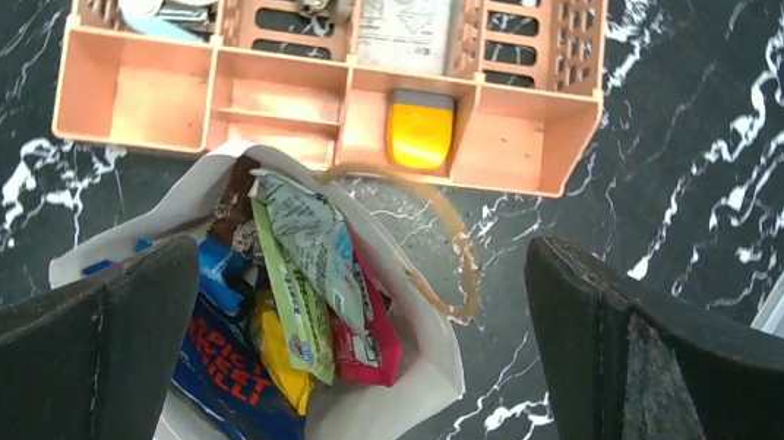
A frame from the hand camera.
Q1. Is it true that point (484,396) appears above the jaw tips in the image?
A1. No

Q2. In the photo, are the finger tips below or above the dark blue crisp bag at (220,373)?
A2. Above

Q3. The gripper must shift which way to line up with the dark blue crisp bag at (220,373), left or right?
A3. Left

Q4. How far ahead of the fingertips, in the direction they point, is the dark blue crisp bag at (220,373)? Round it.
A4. 3 cm

